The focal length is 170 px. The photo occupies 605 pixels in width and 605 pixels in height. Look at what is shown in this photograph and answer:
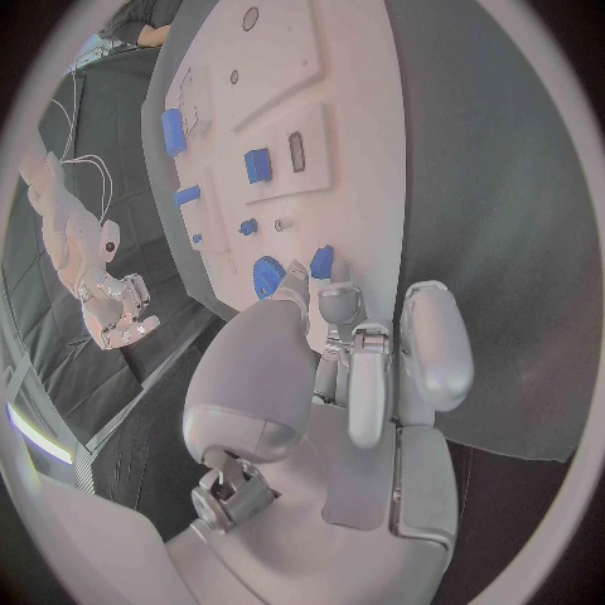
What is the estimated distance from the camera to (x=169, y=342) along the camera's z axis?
1.063m

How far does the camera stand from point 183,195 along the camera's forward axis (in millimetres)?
184

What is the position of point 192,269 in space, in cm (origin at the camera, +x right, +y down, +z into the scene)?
(-33.8, -8.9, 44.3)

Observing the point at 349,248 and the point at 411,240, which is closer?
the point at 411,240

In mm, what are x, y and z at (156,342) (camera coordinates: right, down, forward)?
(-1074, 211, 954)

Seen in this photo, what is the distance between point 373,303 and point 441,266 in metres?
0.061

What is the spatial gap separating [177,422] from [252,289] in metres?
0.858

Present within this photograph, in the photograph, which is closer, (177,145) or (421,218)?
(421,218)

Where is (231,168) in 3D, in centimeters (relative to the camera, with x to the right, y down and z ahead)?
(-8.4, -12.6, 16.0)

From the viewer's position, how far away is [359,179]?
0.332 ft

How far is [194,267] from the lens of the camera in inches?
16.63

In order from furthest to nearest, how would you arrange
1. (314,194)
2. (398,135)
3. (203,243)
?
1. (203,243)
2. (314,194)
3. (398,135)

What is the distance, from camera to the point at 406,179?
8.6cm

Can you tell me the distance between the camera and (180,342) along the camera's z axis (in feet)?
3.757

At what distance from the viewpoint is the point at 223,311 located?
16.27 inches

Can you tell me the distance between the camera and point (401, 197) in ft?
0.297

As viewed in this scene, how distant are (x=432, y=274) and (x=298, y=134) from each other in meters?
0.129

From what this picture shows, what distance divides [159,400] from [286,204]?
118.1 centimetres

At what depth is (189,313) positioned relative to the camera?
122.4 cm

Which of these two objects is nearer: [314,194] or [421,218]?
[421,218]

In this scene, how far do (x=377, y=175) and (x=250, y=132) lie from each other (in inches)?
4.88

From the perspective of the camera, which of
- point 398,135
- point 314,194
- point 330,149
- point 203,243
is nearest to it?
point 398,135

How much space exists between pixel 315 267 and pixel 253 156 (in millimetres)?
90
